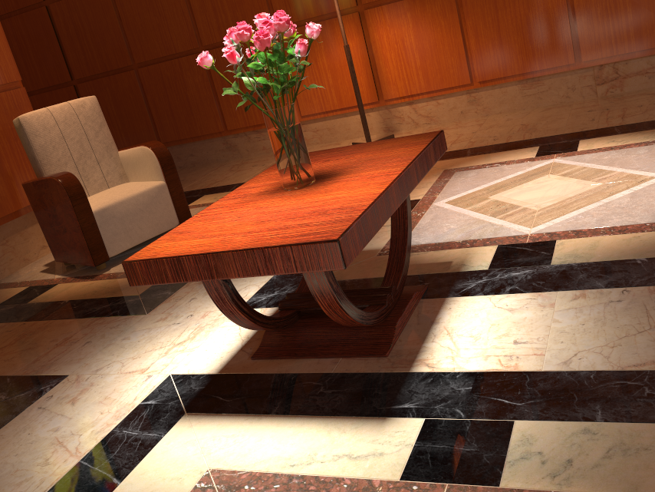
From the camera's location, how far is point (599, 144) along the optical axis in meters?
3.90

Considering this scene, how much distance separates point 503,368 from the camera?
198 cm

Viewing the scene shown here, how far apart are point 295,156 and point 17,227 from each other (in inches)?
117

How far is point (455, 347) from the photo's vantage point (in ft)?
7.07

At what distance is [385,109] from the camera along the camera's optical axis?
229 inches

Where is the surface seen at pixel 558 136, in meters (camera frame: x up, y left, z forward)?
(0.70, -1.48, 4.31)

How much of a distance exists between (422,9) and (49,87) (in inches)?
161

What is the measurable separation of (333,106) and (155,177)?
2137 mm

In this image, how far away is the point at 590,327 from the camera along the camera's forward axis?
2062 mm

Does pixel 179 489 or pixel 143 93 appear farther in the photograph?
pixel 143 93

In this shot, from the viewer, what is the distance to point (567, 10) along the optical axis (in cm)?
495

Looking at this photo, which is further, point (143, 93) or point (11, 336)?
point (143, 93)

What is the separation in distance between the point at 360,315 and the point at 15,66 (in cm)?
365

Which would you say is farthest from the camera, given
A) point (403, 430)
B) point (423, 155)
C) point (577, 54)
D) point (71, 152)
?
point (577, 54)

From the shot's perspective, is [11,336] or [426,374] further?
[11,336]

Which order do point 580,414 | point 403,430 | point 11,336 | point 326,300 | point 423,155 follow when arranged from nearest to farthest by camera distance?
point 580,414 → point 403,430 → point 326,300 → point 423,155 → point 11,336

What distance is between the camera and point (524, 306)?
7.52 ft

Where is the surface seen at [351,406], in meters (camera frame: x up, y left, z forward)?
(-0.46, -0.07, 1.99)

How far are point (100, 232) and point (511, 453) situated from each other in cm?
300

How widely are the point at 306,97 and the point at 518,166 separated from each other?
8.58ft

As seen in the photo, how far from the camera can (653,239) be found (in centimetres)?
253

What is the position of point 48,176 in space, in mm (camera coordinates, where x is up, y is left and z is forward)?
(406, 1617, 3947)

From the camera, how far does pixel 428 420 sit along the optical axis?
1832 mm
